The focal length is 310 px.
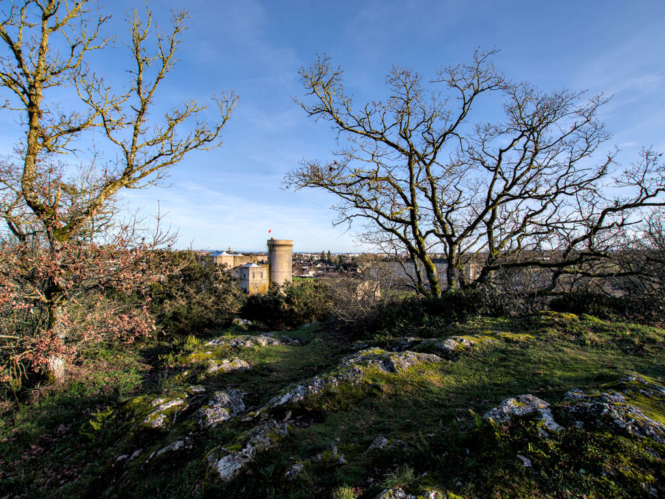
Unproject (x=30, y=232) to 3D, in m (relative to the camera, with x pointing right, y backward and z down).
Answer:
(-6.31, -6.34, -0.34)

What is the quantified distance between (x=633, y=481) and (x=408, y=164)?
11.5m

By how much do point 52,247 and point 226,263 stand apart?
11284mm

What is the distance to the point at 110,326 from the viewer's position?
7189mm

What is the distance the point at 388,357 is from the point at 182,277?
11653 millimetres

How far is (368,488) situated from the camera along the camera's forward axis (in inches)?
108

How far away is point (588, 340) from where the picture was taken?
647 centimetres

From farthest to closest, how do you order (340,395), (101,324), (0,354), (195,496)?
(101,324), (0,354), (340,395), (195,496)

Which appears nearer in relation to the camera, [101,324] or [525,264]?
[101,324]

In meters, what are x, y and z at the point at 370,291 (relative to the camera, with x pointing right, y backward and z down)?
(1.56, -12.77, 1.73)

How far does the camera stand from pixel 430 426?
3.85m

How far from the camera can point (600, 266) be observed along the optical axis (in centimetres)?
1041

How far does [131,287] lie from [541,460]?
26.5 feet

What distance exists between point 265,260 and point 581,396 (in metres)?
42.9

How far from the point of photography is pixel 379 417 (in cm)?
433

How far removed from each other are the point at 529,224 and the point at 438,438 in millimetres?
11073

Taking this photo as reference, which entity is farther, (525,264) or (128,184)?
(525,264)

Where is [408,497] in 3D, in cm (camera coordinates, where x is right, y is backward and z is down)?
(59, -242, 192)

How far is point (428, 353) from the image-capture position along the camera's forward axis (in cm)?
639

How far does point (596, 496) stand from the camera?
2.25 meters

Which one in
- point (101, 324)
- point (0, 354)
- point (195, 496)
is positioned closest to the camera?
point (195, 496)

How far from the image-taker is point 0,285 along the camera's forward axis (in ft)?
19.3

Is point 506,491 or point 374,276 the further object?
point 374,276
